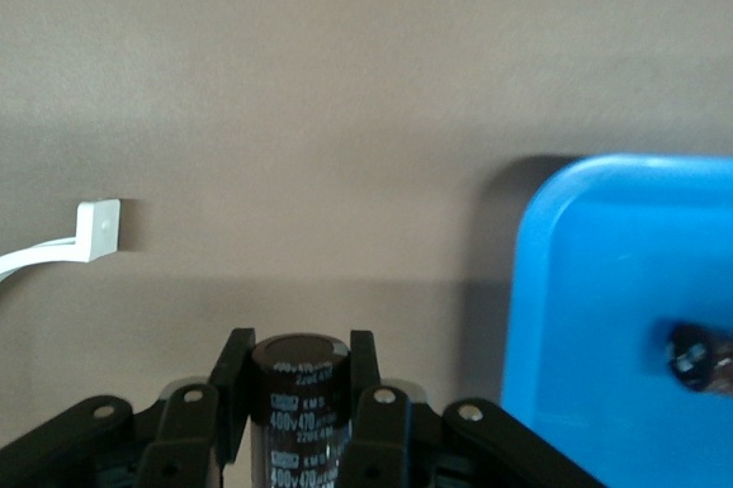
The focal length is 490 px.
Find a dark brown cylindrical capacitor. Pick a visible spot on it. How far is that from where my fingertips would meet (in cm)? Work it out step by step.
Where the fingertips would meet: at (300, 375), depth ≈ 16.4 cm
Dark brown cylindrical capacitor: at (700, 351), depth ≈ 21.4 cm
Forward = object depth − fingertip depth = 21.4 − 16.4 = 5.0 cm
Right of the fingertips ≈ 17.3 cm
Down from the fingertips ≈ 0.9 cm
Total distance = √(forward² + right² + down²) = √(5.0² + 17.3² + 0.9²) = 18.0 cm
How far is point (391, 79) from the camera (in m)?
0.221
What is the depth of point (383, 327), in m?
0.237
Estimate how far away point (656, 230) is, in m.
0.227
